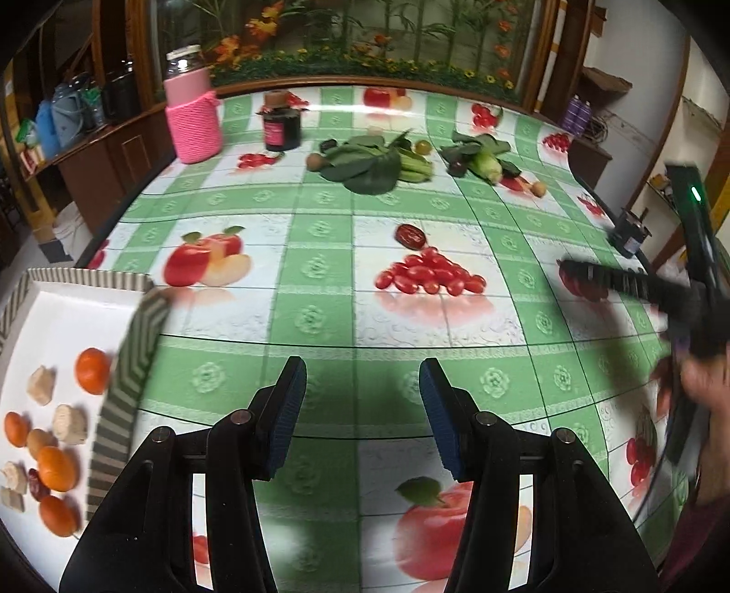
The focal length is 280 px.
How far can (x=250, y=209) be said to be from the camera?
0.871ft

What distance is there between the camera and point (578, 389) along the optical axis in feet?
0.556

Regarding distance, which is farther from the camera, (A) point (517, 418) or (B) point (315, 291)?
(B) point (315, 291)

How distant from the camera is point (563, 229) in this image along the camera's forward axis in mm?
305

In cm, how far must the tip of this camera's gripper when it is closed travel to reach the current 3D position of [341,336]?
5.9

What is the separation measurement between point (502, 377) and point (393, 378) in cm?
8.0

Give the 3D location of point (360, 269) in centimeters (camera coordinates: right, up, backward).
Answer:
(-0.1, 2.3, -22.6)

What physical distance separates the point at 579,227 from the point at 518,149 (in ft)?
0.771

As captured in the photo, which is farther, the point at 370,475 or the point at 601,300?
the point at 601,300

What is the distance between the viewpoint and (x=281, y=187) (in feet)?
0.959

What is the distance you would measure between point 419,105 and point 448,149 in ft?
0.498

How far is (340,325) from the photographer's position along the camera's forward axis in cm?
19.3

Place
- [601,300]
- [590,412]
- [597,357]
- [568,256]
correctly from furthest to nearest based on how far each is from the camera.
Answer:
[568,256], [601,300], [597,357], [590,412]

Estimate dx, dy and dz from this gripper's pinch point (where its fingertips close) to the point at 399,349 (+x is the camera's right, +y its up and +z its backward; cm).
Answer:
(2.6, 0.1, -5.5)

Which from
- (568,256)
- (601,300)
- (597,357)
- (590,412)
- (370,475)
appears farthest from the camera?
(568,256)

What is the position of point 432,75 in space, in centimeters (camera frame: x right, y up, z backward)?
(31.1, 98.3, -92.1)

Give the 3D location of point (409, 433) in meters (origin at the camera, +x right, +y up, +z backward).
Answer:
(0.028, -0.079, -0.151)

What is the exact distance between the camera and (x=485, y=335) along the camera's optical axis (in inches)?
7.72

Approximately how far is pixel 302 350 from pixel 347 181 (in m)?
0.205

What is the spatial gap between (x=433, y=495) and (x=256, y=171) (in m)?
0.376

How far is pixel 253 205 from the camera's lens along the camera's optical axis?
270mm

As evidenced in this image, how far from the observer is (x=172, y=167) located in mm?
333

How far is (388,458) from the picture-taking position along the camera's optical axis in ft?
0.461

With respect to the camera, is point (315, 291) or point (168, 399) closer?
point (168, 399)

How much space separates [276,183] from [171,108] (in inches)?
8.49

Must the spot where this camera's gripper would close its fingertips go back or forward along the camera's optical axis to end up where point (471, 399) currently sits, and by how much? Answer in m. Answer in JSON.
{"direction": "back", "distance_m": 0.042}

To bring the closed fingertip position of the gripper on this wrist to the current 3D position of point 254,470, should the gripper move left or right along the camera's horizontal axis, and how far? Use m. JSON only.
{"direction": "left", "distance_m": 0.030}
